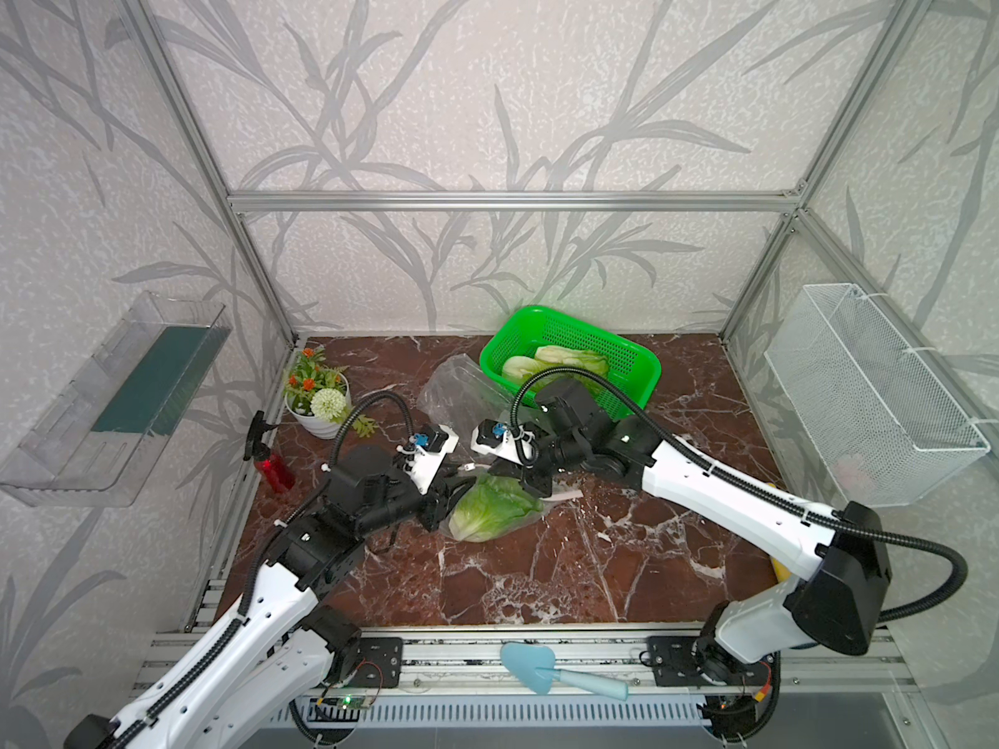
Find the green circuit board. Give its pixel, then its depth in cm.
(343, 702), 71.6 cm
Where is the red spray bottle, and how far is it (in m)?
(280, 477), 0.916 m
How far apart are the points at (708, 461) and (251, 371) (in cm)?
101.3
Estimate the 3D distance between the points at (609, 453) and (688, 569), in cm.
46.4
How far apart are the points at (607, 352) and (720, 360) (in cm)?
31.3
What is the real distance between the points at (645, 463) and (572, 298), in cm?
73.3
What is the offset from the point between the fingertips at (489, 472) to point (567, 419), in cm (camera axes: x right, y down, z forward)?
10.2, -9.8, -14.4
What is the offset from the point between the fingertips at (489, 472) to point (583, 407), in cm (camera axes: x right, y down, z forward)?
12.0, -11.4, -15.5
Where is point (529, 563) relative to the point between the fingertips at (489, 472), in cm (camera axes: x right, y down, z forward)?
7.6, 19.5, 11.9
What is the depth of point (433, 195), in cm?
96.3
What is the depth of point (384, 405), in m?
1.086
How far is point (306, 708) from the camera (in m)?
0.715
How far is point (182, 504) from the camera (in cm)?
85.1
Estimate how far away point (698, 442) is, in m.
1.024
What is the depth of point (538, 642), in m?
0.780
